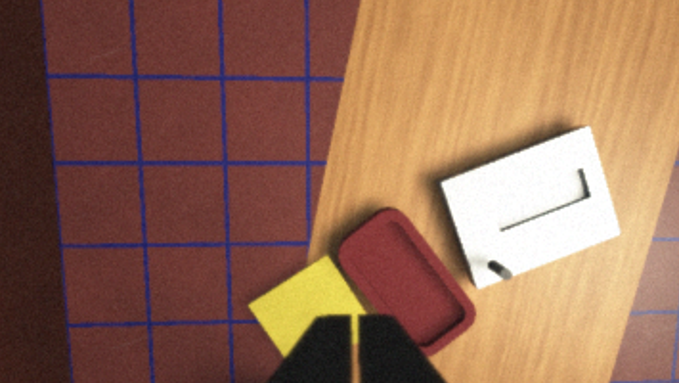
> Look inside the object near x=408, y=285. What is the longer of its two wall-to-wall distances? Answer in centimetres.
9.0 cm
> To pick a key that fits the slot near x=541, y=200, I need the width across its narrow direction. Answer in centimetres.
2.3 cm
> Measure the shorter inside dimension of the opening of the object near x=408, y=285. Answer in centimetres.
4.1 cm
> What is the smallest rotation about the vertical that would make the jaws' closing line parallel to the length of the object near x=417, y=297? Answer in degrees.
53°
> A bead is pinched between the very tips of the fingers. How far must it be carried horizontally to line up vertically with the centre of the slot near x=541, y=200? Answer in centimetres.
14.8 cm
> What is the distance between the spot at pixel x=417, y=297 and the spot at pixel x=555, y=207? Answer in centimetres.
11.5 cm
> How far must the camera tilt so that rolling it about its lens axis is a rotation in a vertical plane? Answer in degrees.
84°
